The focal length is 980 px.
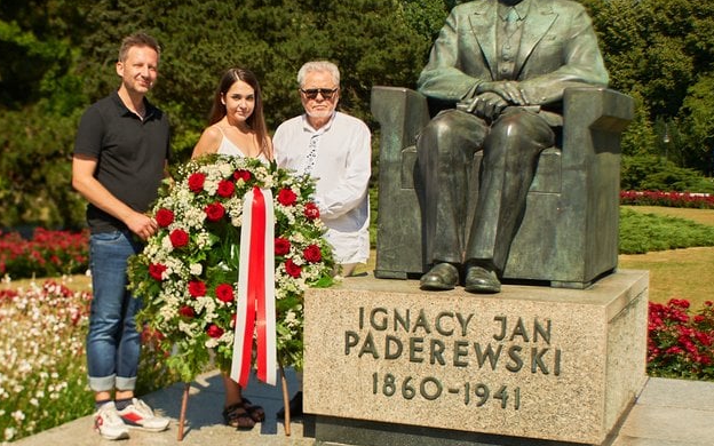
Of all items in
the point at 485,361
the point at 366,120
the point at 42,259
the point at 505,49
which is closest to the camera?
the point at 485,361

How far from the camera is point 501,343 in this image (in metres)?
4.35

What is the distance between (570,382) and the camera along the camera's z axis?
168 inches

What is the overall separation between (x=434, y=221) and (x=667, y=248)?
15310mm

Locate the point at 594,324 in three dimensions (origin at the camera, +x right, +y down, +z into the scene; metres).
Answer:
(1.01, 0.43, 4.23)

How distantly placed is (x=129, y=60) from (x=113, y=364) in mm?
1517

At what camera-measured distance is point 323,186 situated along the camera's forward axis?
5.08 metres

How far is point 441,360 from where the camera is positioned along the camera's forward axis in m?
4.44

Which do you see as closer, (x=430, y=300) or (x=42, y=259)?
(x=430, y=300)

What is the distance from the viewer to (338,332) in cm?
460

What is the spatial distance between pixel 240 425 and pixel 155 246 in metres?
1.06

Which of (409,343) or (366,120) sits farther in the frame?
(366,120)

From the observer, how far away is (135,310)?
15.9 feet

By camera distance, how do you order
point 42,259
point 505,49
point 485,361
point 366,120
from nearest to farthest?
point 485,361, point 505,49, point 42,259, point 366,120

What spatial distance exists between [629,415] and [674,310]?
10.2ft

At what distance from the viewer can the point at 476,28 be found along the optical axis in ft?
18.0

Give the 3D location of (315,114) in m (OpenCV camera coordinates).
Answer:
(-0.22, -0.56, 5.08)

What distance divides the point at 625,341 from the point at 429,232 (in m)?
1.19

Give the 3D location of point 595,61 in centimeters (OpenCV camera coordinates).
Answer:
(127, -86, 528)

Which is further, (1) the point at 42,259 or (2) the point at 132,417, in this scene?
(1) the point at 42,259

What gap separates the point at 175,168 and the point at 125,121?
40 cm

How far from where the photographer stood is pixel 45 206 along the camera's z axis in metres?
18.2

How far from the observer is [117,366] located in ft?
16.2
